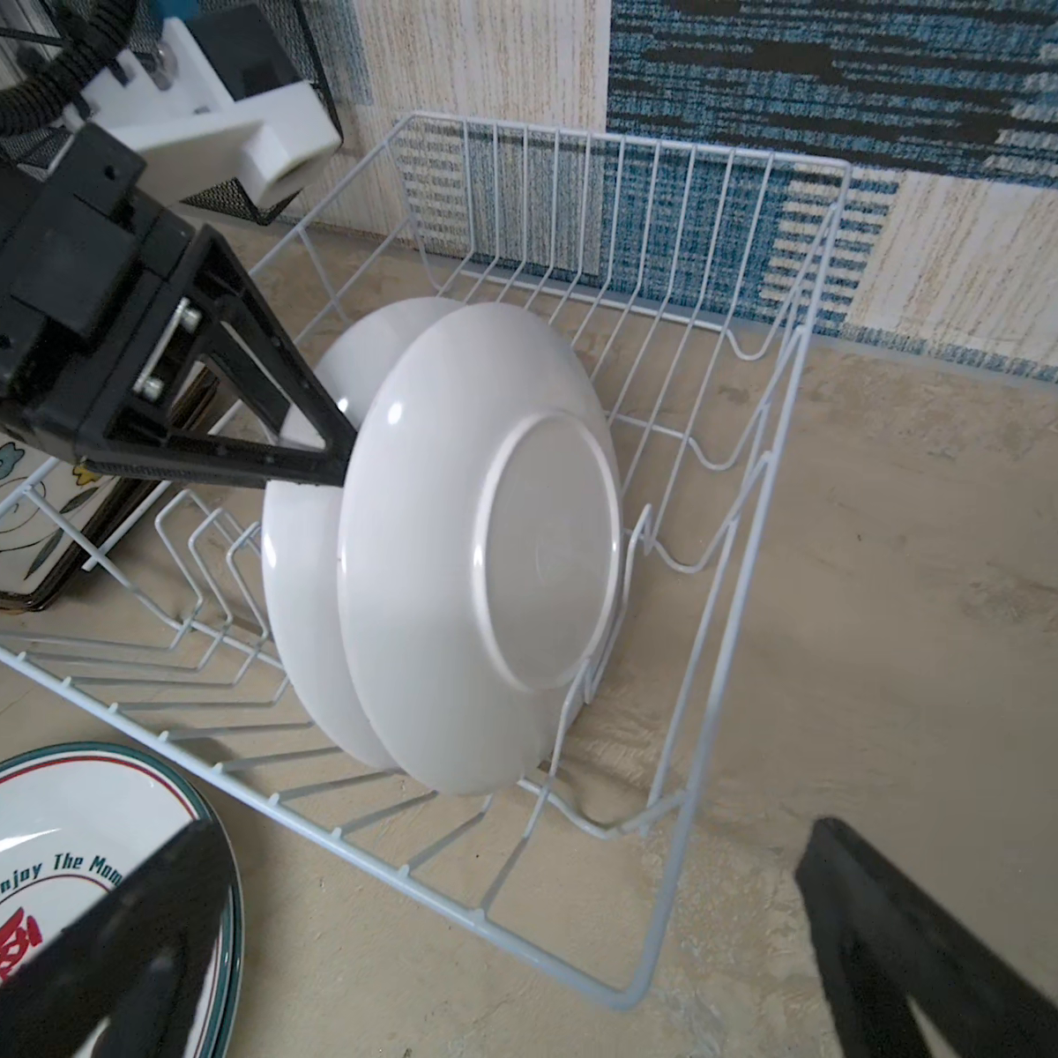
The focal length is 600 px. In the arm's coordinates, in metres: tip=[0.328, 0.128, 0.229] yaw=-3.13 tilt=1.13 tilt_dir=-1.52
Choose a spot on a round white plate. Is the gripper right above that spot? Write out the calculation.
Round white plate: at (480, 494)
Going straight down, the gripper lands at: (551, 961)
Gap right in the image ≈ -0.016 m
Gap up in the image ≈ 0.123 m
Image right, in the arm's axes = (cos(yaw), sin(yaw)) = (cos(-3.13), sin(-3.13)) = (-1.000, -0.012)
Image up, in the arm's axes = (-sin(yaw), cos(yaw)) = (0.012, -1.000)
Move = gap right * image right + gap up * image up = -0.016 * (-1.000, -0.012) + 0.123 * (0.012, -1.000) = (0.017, -0.123) m
Target = tip + move = (0.328, 0.128) + (0.017, -0.123) = (0.345, 0.005) m
Length of the move = sqrt(0.017^2 + (-0.123)^2) = 0.124 m
Lined up (within 0.02 m)? 0.124 >= 0.02, so no
